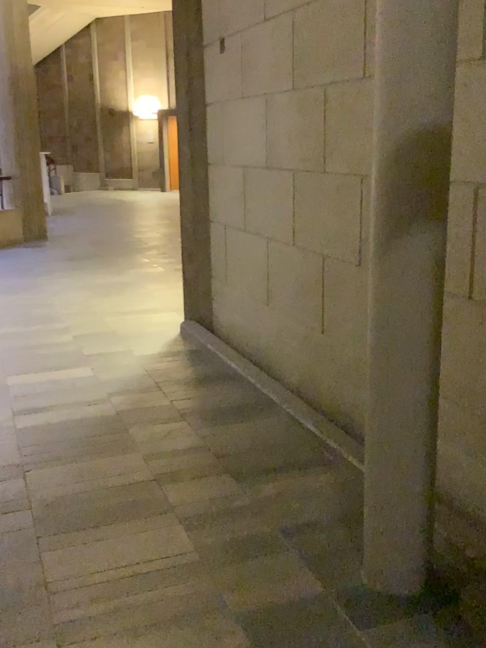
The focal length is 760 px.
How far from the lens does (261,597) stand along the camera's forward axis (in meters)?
2.35

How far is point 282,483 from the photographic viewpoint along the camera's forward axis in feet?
10.3

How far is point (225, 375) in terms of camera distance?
459cm

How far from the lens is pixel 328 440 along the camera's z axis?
3.58 m

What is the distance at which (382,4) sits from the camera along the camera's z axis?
78.0 inches

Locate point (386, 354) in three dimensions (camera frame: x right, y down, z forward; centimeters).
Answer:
(41, 9, 219)

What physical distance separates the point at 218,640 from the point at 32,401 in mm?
2333

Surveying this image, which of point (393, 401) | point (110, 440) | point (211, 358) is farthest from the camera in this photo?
point (211, 358)

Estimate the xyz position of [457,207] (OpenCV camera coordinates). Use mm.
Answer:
(733, -396, 2580)

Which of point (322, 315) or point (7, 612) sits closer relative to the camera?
point (7, 612)

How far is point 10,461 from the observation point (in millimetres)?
3391

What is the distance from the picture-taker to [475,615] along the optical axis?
2.18 meters

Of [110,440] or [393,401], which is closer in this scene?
[393,401]

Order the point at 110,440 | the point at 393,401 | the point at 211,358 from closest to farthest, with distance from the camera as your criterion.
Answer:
the point at 393,401 < the point at 110,440 < the point at 211,358

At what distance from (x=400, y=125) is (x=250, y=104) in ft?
8.33

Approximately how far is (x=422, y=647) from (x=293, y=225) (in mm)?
2372

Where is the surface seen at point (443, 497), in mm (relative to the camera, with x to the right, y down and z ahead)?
(718, 621, 2717)

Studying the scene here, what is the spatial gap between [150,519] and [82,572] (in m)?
0.41

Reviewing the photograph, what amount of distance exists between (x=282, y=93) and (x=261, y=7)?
577mm

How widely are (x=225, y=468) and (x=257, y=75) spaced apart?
89.2 inches

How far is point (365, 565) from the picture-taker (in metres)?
2.37

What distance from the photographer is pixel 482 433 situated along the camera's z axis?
265 cm
